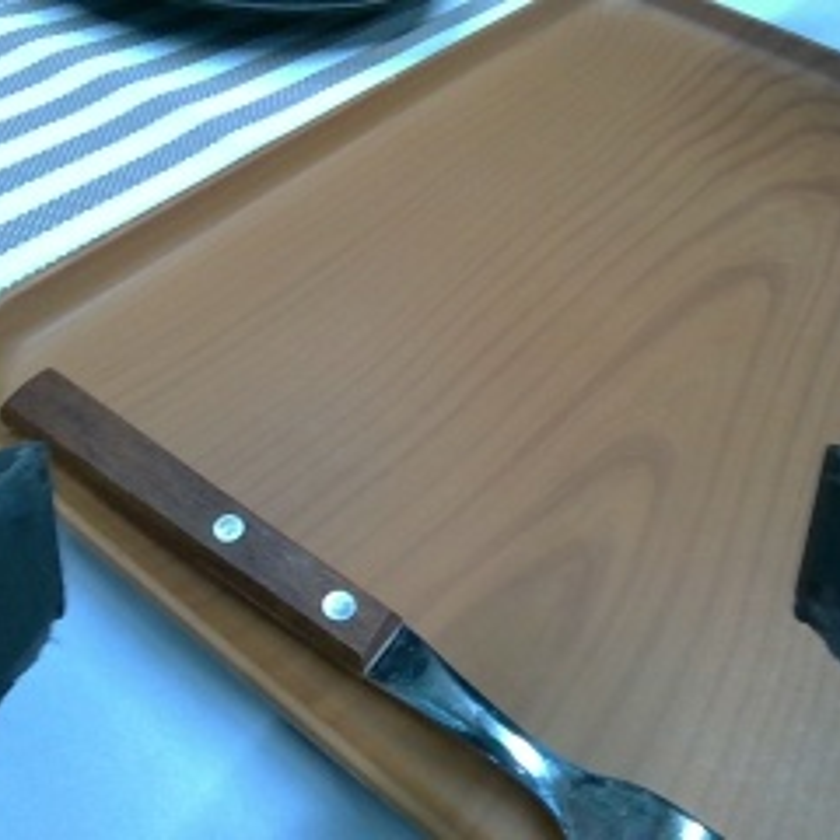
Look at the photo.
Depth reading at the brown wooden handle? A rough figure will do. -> about 0.16m
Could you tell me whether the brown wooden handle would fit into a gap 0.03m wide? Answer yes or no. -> yes
